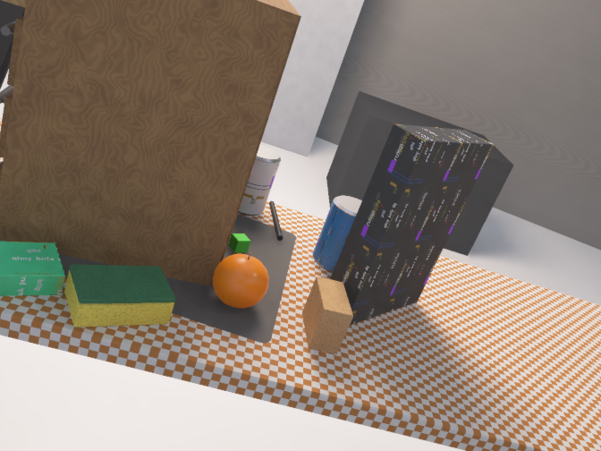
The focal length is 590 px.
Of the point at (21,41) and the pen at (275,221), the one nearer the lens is the point at (21,41).
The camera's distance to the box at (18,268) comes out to 66cm.
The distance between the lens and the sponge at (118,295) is 66cm.
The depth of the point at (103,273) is 68cm.
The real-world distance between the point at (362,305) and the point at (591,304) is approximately 65cm.
